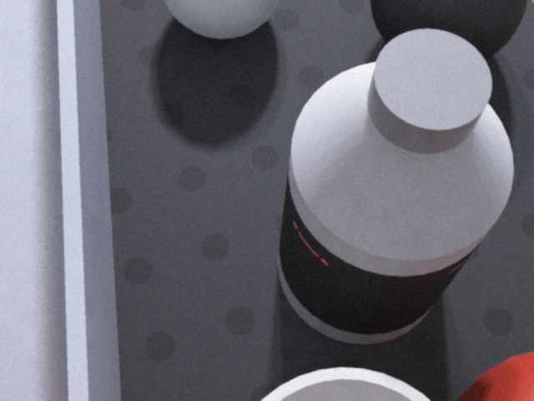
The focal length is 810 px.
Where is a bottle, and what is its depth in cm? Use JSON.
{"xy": [391, 187], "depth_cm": 22.1}
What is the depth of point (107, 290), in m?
0.303
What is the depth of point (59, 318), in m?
0.319
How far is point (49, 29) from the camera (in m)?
0.373
